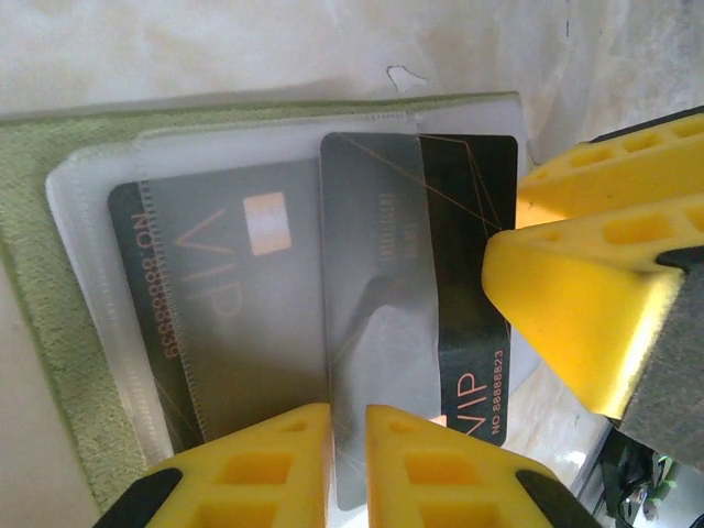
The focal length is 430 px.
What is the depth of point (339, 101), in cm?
10.4
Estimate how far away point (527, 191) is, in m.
0.116
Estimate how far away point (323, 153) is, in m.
0.088
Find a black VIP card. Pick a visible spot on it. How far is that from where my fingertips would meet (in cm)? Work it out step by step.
Where the fingertips would meet: at (348, 425), depth ≈ 9.4 cm
Black VIP card: at (235, 347), depth ≈ 7.9 cm
Ahead = object depth - fingertip depth = 7.9 - 9.4 = -1.5 cm
Right of the fingertips ≈ -2.1 cm
Down from the fingertips ≈ -2.0 cm
Straight-line distance = √(ahead² + right² + down²) = √((-1.5)² + (-2.1)² + (-2.0)²) = 3.3 cm
